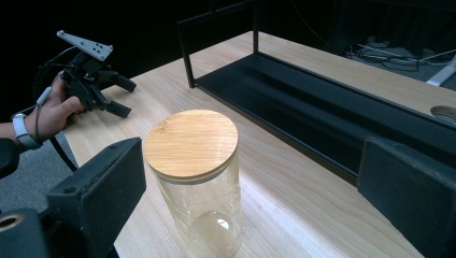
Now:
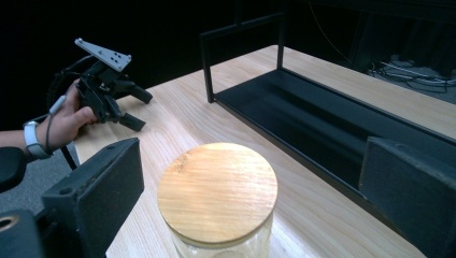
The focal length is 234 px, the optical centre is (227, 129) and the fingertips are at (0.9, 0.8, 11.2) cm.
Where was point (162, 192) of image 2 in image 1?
[148, 148]
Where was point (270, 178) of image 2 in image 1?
[233, 132]
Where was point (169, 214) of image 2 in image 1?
[154, 161]
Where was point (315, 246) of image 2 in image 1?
[285, 201]
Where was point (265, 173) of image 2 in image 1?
[229, 129]
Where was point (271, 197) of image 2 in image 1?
[232, 144]
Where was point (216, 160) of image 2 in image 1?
[190, 122]
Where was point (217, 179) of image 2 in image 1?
[191, 135]
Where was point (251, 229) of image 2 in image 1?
[215, 166]
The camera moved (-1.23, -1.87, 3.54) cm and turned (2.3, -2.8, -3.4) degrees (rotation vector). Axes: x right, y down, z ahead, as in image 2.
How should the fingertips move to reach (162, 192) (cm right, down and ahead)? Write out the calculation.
Match in image 1: (148, 148)
Lens distortion: small
Corrected for the turn = (148, 148) rotated by (-2.3, 2.8, 3.4) degrees = (159, 153)
Shift in y = 153 - 192 = -39 px
Pixels from centre = 153 - 129 = 24 px
Depth = (focal length * move down - pixels from centre * move ahead) / shift = (234 * (-1.87) - 24 * 3.54) / (-39) = (-437.58 - 84.96) / (-39) = -522.54 / (-39) = 13.4 cm
Right of the camera = (x - centre x) * depth / focal length = (162 - 227) * 13.4 / 234 = -3.7 cm
Down from the camera = (y - centre y) * depth / focal length = (192 - 129) * 13.4 / 234 = 3.6 cm
Offset = (right, down, depth) - fingertips = (-3.7, 3.6, 13.4) - (0.9, 0.8, 11.2) = (-4.6, 2.8, 2.2) cm
Would closing now pinch that exact spot? no
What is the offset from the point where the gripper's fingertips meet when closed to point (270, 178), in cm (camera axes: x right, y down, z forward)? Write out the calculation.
Match in image 1: (233, 132)
Lens distortion: small
Corrected for the turn = (233, 132) rotated by (-2.3, 2.8, 3.4) degrees = (244, 142)
Shift in y = 142 - 178 = -36 px
Pixels from centre = 142 - 129 = 13 px
Depth = (focal length * move down - pixels from centre * move ahead) / shift = (234 * (-1.87) - 13 * 3.54) / (-36) = (-437.58 - 46.02) / (-36) = -483.6 / (-36) = 13.4 cm
Right of the camera = (x - centre x) * depth / focal length = (270 - 227) * 13.4 / 234 = 2.5 cm
Down from the camera = (y - centre y) * depth / focal length = (178 - 129) * 13.4 / 234 = 2.8 cm
Offset = (right, down, depth) - fingertips = (2.5, 2.8, 13.4) - (0.9, 0.8, 11.2) = (1.6, 2.0, 2.2) cm
Would closing now pinch that exact spot? no
